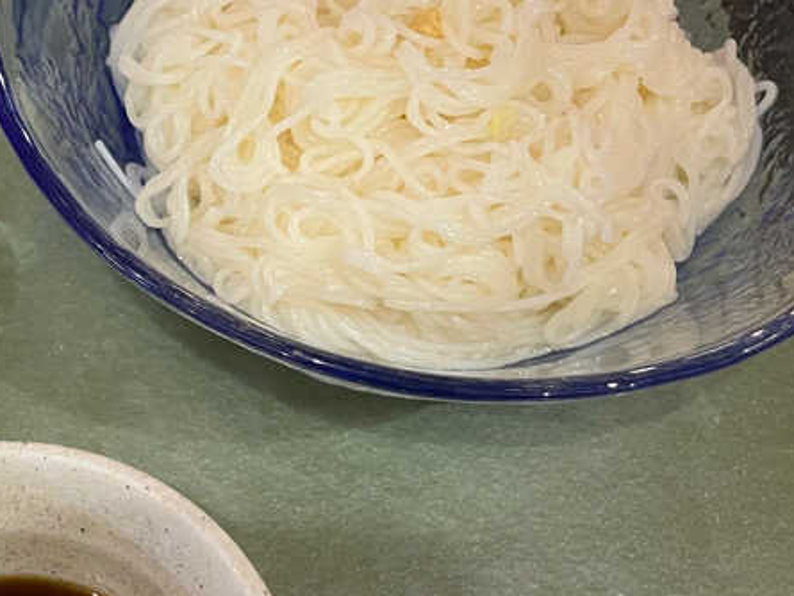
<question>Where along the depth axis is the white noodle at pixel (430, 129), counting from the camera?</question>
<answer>34.2 centimeters</answer>
